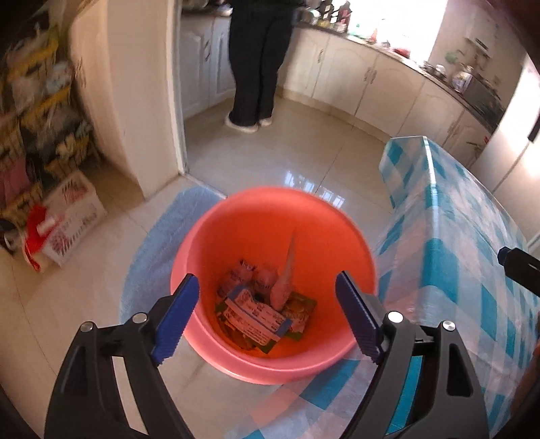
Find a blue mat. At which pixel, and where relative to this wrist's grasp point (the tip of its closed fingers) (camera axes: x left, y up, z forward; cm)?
(159,250), offset (12.8, -0.1, 9.0)

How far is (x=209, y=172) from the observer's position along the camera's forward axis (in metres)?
0.979

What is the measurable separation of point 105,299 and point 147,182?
20.74 inches

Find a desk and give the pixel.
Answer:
[456, 216]

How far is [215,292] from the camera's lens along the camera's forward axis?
344 mm

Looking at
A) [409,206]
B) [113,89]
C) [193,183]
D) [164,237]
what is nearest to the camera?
[164,237]

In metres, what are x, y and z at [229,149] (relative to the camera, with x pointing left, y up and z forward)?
(0.215, 0.403, 1.108)

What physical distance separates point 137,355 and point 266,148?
1214 mm

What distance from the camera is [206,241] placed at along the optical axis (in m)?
0.218

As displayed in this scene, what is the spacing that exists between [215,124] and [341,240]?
1.266m

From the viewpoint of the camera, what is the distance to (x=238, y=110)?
3.708ft

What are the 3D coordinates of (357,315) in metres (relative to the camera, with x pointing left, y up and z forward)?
(-0.041, -0.043, 0.080)

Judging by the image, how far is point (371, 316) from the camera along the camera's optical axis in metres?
0.070

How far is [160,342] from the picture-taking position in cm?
6.1

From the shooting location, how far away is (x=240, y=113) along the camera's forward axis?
3.739 feet

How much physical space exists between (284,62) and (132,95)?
4.914ft

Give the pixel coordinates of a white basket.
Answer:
[73,216]

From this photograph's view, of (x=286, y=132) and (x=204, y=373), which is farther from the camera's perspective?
(x=286, y=132)

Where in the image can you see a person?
(260, 61)

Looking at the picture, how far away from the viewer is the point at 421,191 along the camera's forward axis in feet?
0.759

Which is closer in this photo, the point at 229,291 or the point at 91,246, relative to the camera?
the point at 229,291
